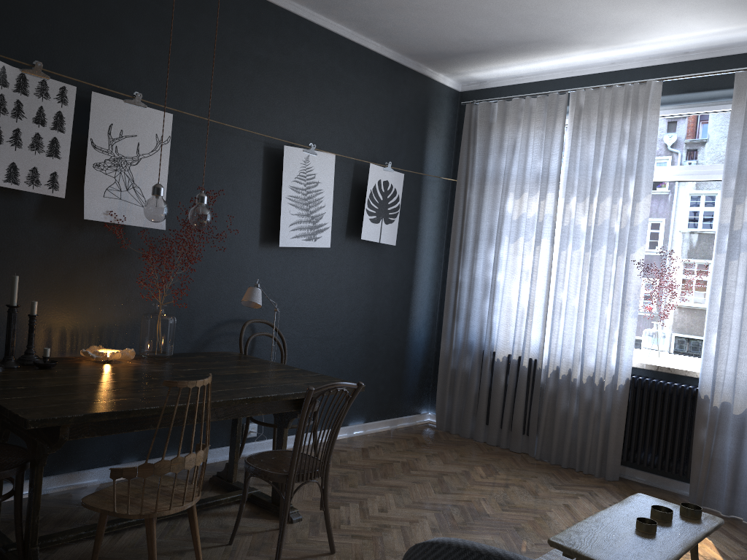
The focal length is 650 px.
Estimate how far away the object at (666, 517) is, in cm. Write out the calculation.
Edges: (635, 526), (701, 508)
Real span ≈ 23.5 cm
Apparent span = √((701 - 635)² + (526 - 508)²) = 68 px
Distance = focal length × real span / apparent span = 650 × 23.5 / 68 = 224.6 cm
